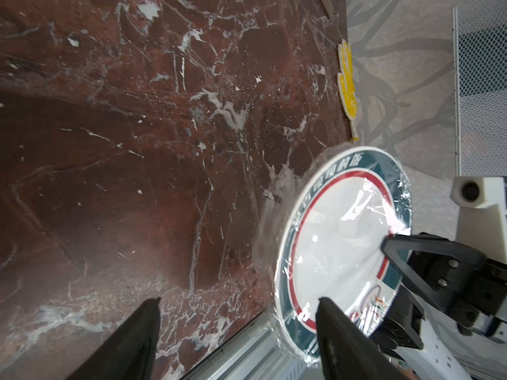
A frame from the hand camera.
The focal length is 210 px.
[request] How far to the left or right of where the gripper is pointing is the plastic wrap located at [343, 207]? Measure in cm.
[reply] Something like 9.7 centimetres to the right.
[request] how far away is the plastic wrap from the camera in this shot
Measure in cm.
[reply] The depth is 19.5 centimetres.
